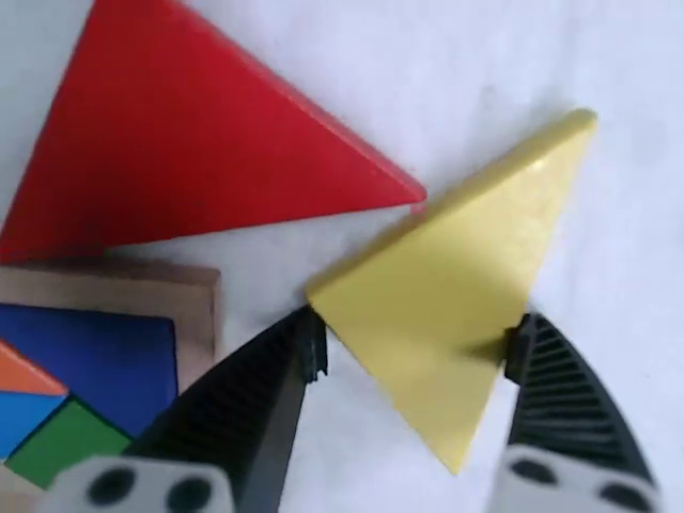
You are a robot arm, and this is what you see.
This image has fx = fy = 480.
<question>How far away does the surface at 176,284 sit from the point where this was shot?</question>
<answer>11.0 cm</answer>
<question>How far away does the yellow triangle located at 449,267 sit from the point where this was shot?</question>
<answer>10.9 cm</answer>
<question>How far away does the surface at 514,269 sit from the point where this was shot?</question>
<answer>11.0 cm</answer>
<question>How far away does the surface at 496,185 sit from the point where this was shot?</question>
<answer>10.1 cm</answer>
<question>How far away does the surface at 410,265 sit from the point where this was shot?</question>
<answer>10.9 cm</answer>
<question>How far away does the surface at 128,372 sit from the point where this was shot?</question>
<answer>12.0 cm</answer>
